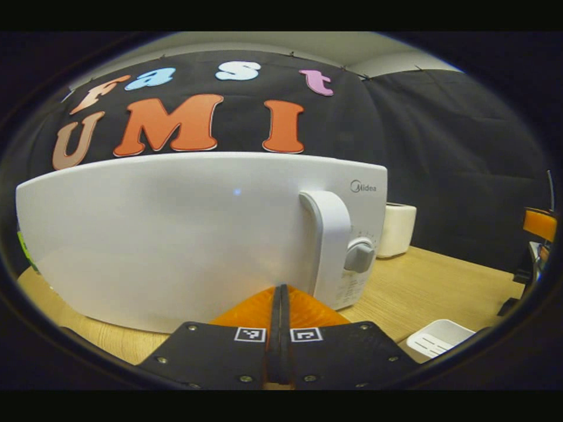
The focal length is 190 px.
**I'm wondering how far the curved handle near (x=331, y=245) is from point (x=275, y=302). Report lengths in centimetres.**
6.2 centimetres

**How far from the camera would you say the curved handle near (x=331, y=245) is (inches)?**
5.2 inches

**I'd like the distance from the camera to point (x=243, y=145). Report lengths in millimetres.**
622 millimetres

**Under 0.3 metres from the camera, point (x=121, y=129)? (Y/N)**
N

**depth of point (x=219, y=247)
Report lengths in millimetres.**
132 millimetres

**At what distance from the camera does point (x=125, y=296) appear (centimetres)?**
11.1 centimetres

